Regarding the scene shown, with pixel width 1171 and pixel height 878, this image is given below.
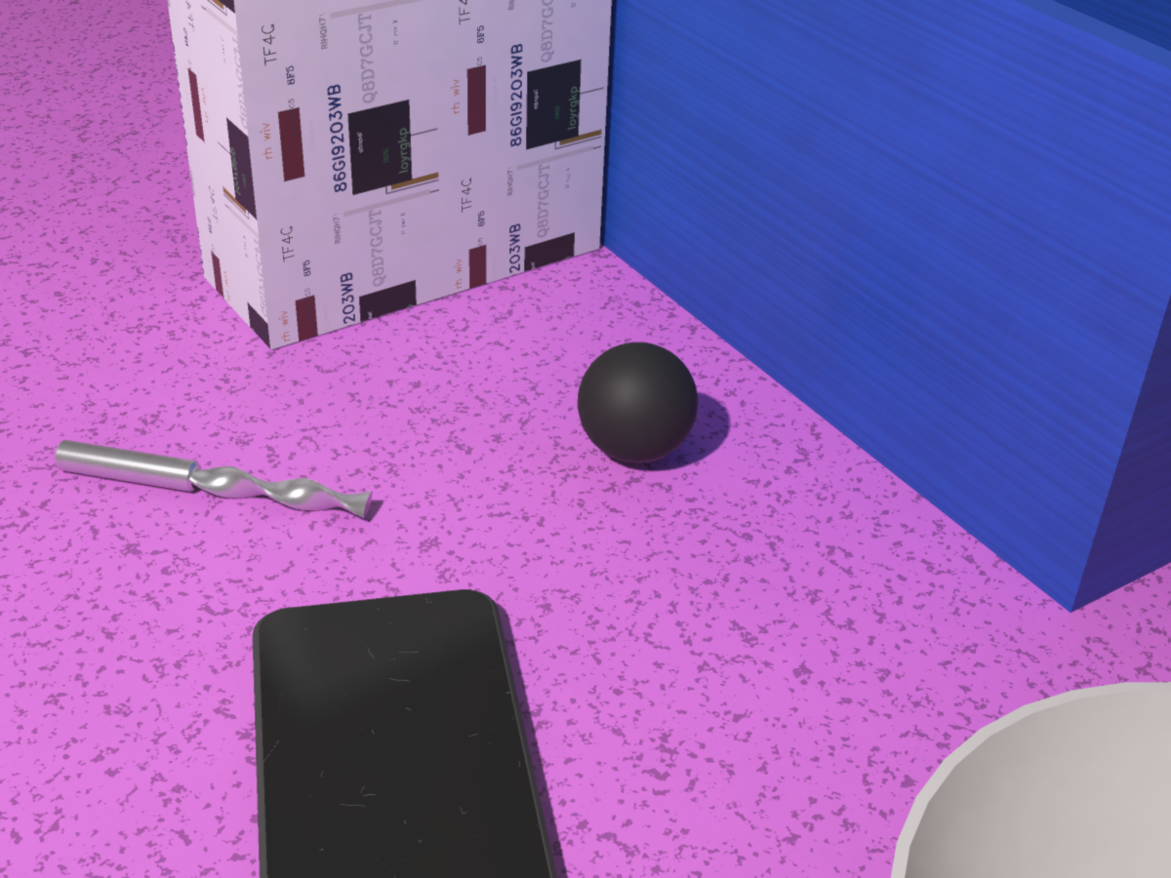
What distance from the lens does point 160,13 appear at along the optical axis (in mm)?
829

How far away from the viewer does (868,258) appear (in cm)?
49.4

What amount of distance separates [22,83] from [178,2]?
0.859 feet

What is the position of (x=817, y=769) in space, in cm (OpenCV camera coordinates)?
(6.3, 9.0, 40.8)

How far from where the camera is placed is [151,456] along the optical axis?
492 mm

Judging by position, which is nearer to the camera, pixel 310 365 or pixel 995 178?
pixel 995 178

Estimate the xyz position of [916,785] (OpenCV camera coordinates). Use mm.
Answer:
(90, 94, 405)

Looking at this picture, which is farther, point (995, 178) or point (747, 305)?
point (747, 305)

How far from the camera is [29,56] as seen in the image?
775mm

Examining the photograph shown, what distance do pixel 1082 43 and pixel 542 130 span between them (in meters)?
0.240

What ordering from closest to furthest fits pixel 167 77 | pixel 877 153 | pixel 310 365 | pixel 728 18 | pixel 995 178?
pixel 995 178 < pixel 877 153 < pixel 728 18 < pixel 310 365 < pixel 167 77

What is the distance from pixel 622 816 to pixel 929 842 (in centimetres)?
8.2

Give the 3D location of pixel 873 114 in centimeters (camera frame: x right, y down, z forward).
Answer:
(9.1, -10.2, 47.1)

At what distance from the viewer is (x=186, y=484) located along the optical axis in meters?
0.488

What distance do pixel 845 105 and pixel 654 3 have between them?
0.352 feet

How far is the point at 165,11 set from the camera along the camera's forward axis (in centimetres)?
83.2

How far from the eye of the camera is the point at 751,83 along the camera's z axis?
51.8 centimetres

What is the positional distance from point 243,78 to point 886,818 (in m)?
0.311

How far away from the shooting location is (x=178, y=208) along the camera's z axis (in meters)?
0.650

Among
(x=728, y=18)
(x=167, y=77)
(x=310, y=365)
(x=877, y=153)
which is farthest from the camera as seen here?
(x=167, y=77)

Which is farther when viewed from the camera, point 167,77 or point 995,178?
point 167,77

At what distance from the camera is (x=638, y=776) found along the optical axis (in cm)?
40.4

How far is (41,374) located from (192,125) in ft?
0.351
